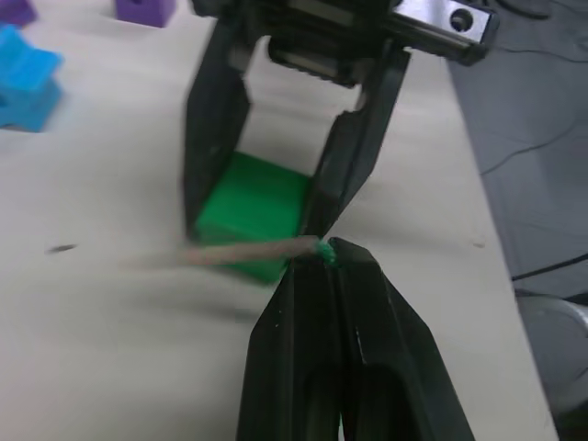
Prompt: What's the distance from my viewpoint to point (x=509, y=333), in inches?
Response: About 5.0 in.

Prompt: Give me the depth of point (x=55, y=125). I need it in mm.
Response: About 157 mm.

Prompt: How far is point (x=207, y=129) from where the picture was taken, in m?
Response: About 0.110 m.

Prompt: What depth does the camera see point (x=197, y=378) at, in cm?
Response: About 10.2 cm.

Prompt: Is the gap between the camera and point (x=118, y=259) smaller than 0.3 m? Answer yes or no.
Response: Yes.

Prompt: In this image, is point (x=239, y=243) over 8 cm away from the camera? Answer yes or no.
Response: Yes.

